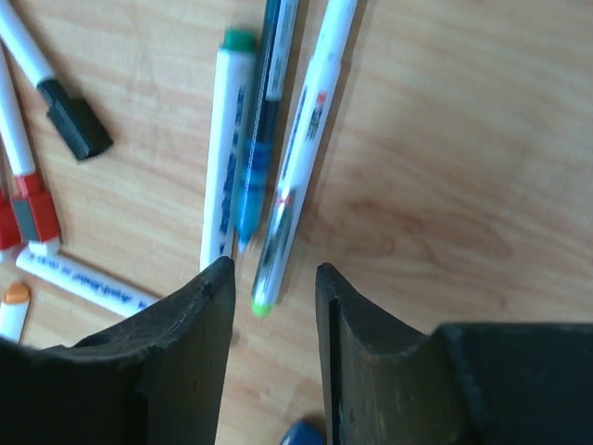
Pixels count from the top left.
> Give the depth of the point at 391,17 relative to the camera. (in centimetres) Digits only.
11.6
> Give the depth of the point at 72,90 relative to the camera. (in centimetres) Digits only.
16.1
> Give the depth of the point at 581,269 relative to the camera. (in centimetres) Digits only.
12.6
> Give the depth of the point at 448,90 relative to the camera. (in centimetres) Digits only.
11.8
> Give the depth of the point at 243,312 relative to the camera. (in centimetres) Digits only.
17.7
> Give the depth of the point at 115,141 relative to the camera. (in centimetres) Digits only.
16.4
